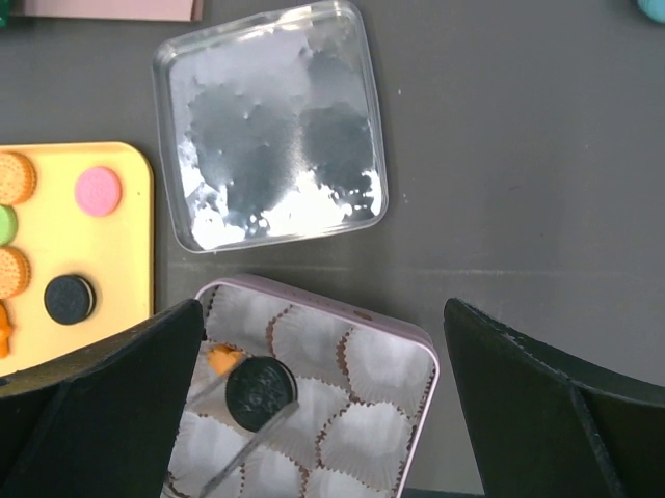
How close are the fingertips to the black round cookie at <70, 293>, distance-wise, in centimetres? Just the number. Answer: 31.7
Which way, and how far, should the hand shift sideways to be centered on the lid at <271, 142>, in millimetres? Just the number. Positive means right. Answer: -47
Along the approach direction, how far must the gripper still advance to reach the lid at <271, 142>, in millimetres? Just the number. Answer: 213
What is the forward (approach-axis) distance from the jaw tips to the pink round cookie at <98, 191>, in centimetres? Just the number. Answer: 19.7
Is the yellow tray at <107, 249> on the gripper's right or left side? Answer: left
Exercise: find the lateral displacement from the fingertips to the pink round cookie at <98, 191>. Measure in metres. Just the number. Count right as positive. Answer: -0.207
